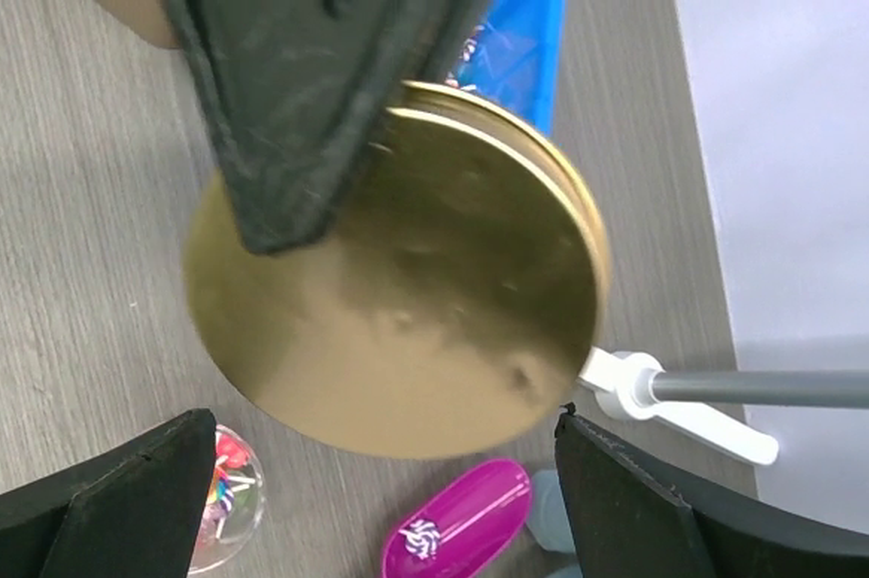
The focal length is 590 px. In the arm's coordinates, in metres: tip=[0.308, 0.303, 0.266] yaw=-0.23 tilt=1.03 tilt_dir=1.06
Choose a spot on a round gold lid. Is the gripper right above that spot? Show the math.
Round gold lid: pixel (419, 335)
Going straight down, the gripper lands at: (383, 427)
Gap right in the picture ~ -0.009 m (as if seen from straight overhead; perspective puts the point's pixel right of the landing spot)
Gap up in the picture ~ 0.020 m
Picture right, in the arm's axes = (cos(yaw), sin(yaw)) = (cos(-0.23), sin(-0.23)) = (0.974, -0.228)
Picture up, in the arm's axes = (-sin(yaw), cos(yaw)) = (0.228, 0.974)
Move = gap right * picture right + gap up * picture up = -0.009 * (0.974, -0.228) + 0.020 * (0.228, 0.974) = (-0.004, 0.022) m
Goal = tip + move = (0.308, 0.303) + (-0.004, 0.022) = (0.304, 0.325) m
Distance to move = sqrt((-0.004)**2 + 0.022**2) = 0.022 m
Lined up (within 0.02 m)? 0.022 >= 0.02, so no
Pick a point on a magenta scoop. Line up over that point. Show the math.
Magenta scoop: pixel (467, 525)
Going straight down, the gripper lands at: (383, 427)
Gap right in the picture ~ 0.163 m
Gap up in the picture ~ -0.075 m
Picture right, in the arm's axes = (cos(yaw), sin(yaw)) = (cos(-0.23), sin(-0.23)) = (0.974, -0.228)
Picture up, in the arm's axes = (-sin(yaw), cos(yaw)) = (0.228, 0.974)
Move = gap right * picture right + gap up * picture up = 0.163 * (0.974, -0.228) + (-0.075) * (0.228, 0.974) = (0.142, -0.110) m
Goal = tip + move = (0.308, 0.303) + (0.142, -0.110) = (0.450, 0.193) m
Distance to move = sqrt(0.142**2 + (-0.110)**2) = 0.180 m
Already lined up (within 0.02 m)? 0.180 >= 0.02, so no
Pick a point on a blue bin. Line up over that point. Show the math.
Blue bin: pixel (509, 63)
Going straight down, the gripper lands at: (383, 427)
Gap right in the picture ~ 0.164 m
Gap up in the picture ~ 0.238 m
Picture right, in the arm's axes = (cos(yaw), sin(yaw)) = (cos(-0.23), sin(-0.23)) = (0.974, -0.228)
Picture up, in the arm's axes = (-sin(yaw), cos(yaw)) = (0.228, 0.974)
Move = gap right * picture right + gap up * picture up = 0.164 * (0.974, -0.228) + 0.238 * (0.228, 0.974) = (0.214, 0.194) m
Goal = tip + move = (0.308, 0.303) + (0.214, 0.194) = (0.522, 0.497) m
Distance to move = sqrt(0.214**2 + 0.194**2) = 0.289 m
Already lined up (within 0.02 m)? 0.289 >= 0.02, so no
